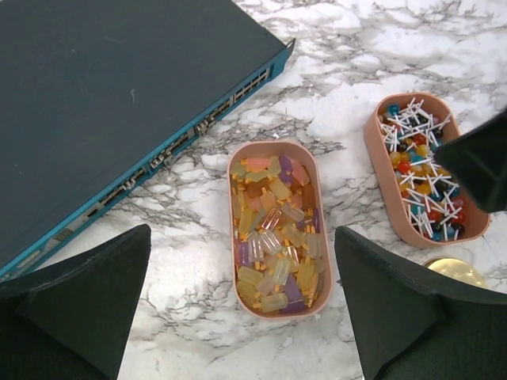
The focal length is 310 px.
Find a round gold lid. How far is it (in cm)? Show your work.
Position in the image: (453, 268)
Edges: (431, 260), (483, 278)
Size in pixels = √((483 - 431)² + (278 - 260)²) = 55 px
Actual size ≈ 6.3 cm
Distance from the camera = focal length × actual size / size in pixels = 310 × 6.3 / 55 = 35.5 cm
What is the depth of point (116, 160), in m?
0.333
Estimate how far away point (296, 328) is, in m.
0.336
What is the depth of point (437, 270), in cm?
35.5
